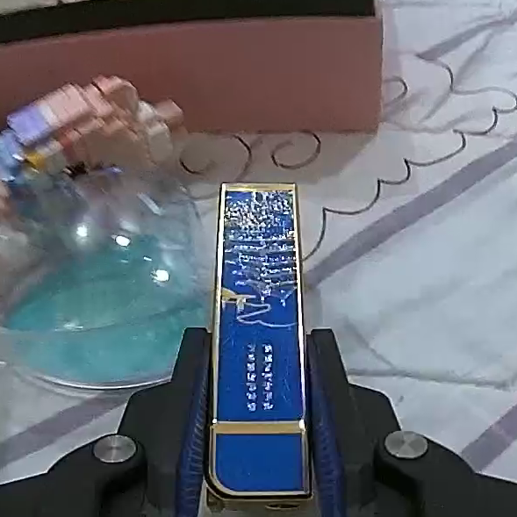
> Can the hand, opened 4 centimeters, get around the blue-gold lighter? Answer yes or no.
Yes
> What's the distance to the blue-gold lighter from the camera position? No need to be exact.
Approx. 9 centimeters
